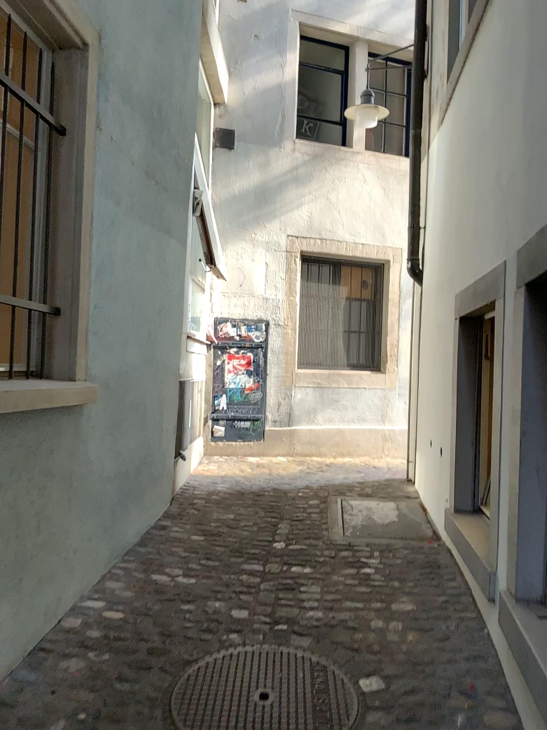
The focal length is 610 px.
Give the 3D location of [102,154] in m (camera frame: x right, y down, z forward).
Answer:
(-0.84, -1.01, 2.96)

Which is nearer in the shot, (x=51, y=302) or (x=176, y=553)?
(x=51, y=302)

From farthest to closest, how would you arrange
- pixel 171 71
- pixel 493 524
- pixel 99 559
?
pixel 171 71, pixel 99 559, pixel 493 524

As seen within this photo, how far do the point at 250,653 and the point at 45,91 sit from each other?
258 centimetres

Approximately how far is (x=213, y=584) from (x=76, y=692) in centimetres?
105

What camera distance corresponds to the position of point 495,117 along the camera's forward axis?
277cm

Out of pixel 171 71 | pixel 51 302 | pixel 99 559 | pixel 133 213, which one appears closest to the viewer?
pixel 51 302

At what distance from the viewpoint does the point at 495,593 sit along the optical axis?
2.24 metres

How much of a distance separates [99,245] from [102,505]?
1.32 m

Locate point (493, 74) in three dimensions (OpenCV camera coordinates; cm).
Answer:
(104, -138, 290)

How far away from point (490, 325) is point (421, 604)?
1.46m

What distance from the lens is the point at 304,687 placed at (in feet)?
7.59

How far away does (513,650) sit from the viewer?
6.55 feet

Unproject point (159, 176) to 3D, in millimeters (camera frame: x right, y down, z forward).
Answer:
(-728, -1176, 3852)

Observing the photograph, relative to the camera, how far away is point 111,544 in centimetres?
331

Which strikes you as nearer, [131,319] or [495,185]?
[495,185]

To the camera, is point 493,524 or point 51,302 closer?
point 493,524

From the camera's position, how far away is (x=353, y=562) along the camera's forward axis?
353 cm

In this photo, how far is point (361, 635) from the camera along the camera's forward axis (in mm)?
2676

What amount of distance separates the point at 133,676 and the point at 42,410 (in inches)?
43.2

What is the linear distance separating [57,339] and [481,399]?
2206 millimetres

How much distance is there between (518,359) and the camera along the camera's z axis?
227 centimetres

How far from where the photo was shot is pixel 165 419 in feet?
14.1
